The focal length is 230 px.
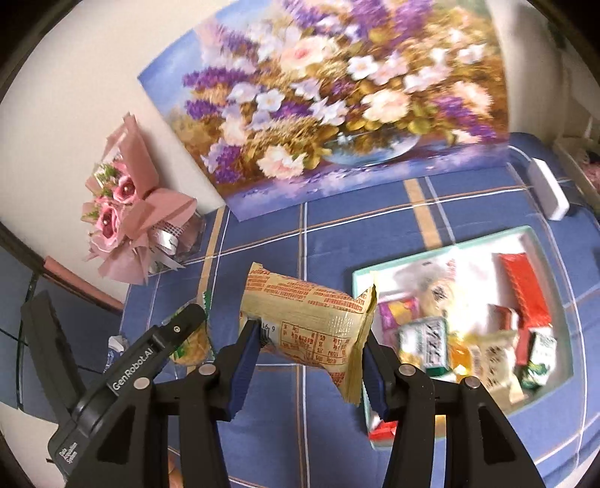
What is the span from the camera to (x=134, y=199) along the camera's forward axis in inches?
12.88

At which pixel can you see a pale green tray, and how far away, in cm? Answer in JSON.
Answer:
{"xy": [441, 252], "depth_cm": 26.3}

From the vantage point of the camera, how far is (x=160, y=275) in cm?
54.7

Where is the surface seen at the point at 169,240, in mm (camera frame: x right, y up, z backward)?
(-257, 44, -388)

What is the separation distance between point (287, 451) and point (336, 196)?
0.43 m

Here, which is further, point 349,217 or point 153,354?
point 349,217

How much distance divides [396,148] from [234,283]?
0.38 metres

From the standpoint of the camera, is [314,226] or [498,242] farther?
[314,226]

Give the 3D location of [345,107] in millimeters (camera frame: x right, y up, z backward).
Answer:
(63, 234, -284)

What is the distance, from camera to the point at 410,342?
0.20 meters

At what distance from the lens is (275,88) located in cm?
26.7

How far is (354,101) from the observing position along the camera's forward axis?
0.27 meters

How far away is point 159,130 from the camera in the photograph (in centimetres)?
35.5

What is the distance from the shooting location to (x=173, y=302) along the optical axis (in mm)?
472

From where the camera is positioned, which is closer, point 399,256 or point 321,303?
point 321,303

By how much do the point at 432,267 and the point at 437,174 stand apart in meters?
0.21

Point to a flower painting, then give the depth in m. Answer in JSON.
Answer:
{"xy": [338, 93], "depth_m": 0.267}

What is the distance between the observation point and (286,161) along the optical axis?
1.219 ft

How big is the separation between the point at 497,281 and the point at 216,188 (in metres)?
0.51

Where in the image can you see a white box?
[547,190]
